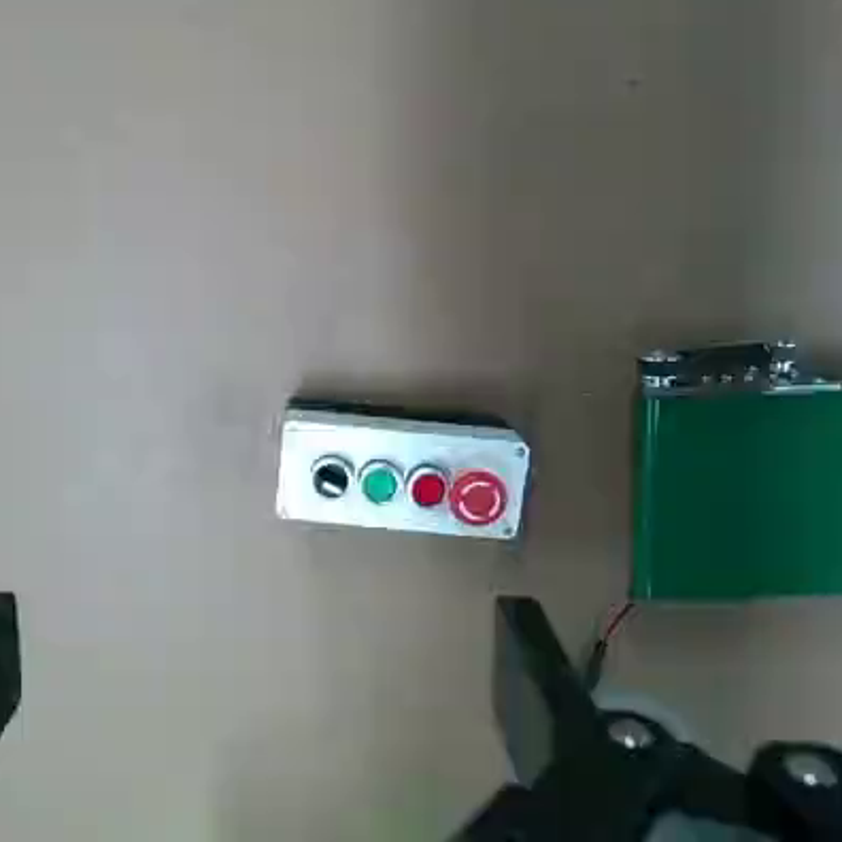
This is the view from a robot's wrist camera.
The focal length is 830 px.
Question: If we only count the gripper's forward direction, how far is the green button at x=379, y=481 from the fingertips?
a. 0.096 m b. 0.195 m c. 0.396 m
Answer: c. 0.396 m

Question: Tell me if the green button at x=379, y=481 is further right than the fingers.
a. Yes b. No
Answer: a. Yes

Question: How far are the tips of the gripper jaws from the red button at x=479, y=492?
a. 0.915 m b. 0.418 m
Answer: b. 0.418 m

